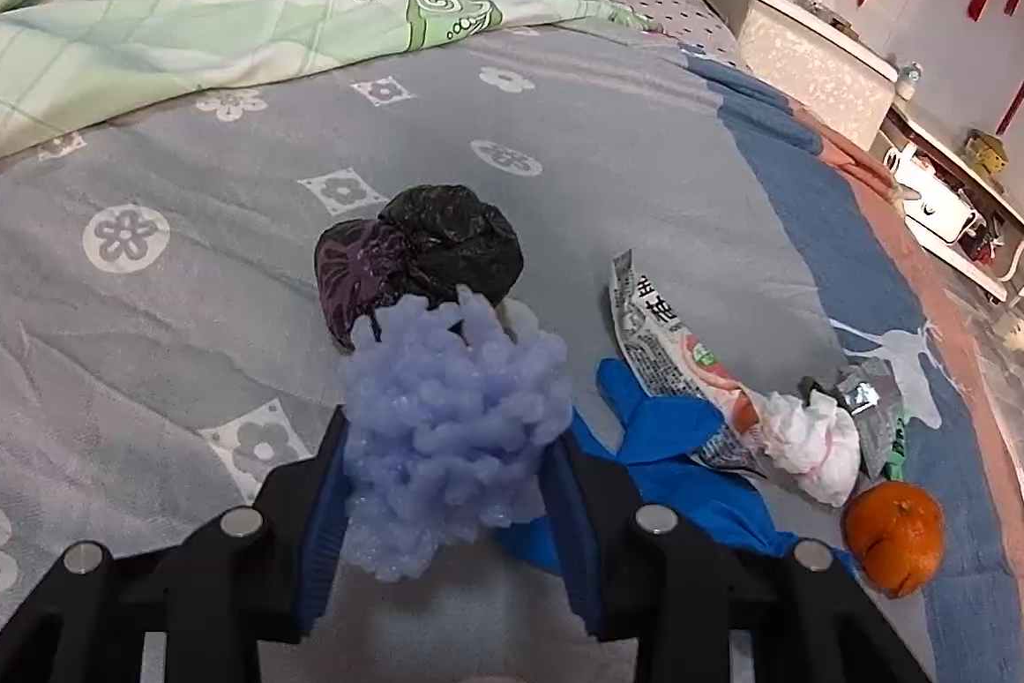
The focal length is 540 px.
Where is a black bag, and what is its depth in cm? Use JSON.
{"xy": [436, 253], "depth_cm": 19.6}
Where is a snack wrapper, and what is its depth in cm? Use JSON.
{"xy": [667, 347], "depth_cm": 22.9}
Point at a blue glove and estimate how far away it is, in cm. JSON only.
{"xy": [674, 461], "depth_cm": 20.1}
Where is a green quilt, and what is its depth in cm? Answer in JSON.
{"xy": [163, 36], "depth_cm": 36.3}
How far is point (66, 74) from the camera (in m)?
0.263
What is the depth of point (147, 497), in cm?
15.6
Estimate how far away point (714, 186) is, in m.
0.374
